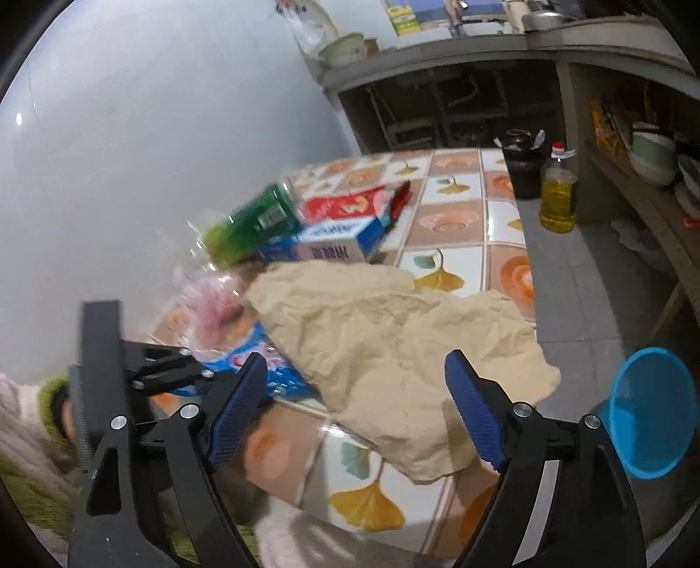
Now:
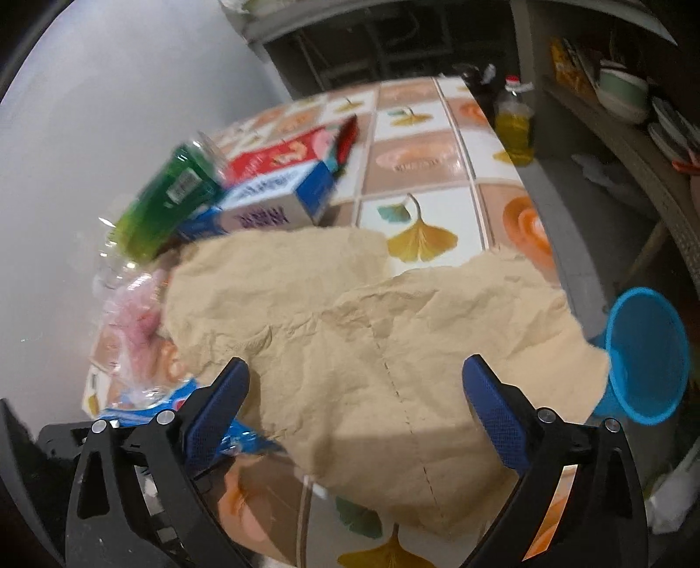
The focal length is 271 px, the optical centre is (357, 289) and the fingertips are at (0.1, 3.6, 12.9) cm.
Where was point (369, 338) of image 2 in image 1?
[389, 323]
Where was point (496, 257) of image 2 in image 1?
[487, 296]
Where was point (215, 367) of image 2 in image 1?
[280, 328]
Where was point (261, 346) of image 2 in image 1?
[313, 317]
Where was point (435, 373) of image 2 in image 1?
[429, 354]
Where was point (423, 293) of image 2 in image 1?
[431, 302]
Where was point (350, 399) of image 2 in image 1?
[368, 363]
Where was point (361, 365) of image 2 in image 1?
[380, 341]
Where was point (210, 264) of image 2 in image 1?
[289, 277]
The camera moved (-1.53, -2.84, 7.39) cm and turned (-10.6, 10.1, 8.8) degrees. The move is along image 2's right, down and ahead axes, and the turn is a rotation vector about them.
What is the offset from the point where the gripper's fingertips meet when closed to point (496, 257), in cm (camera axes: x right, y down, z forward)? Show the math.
In image 1: (487, 296)
Lens distortion: significant, but it mostly cancels in the depth
Without the rotation = (487, 296) rotated by (10.6, -10.1, -8.8) degrees = (430, 231)
Parallax in x = 430 − 496 = -66 px
Pixels from centre = 430 − 357 = 73 px
Depth = (focal length × move right − pixels from centre × move ahead) / parallax = (271 × (-1.53) − 73 × 7.39) / (-66) = (-414.63 − 539.47) / (-66) = -954.1 / (-66) = 14.5 cm
Right of the camera ≈ 8.2 cm
Down from the camera ≈ -1.9 cm
Offset = (right, down, depth) − fingertips = (8.2, -1.9, 14.5) − (0.1, 3.6, 12.9) = (8.1, -5.5, 1.6) cm
If I closed now, would that point be between the fingertips? no
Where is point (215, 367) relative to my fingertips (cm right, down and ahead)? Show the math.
In image 1: (280, 328)
Lens distortion: too large to triangulate
Depth by eye ≈ 11.8 cm
Right of the camera ≈ -7.1 cm
Down from the camera ≈ 3.9 cm
Offset = (right, down, depth) − fingertips = (-7.1, 3.9, 11.8) − (0.1, 3.6, 12.9) = (-7.2, 0.3, -1.1) cm
If I closed now, would that point be between the fingertips? no
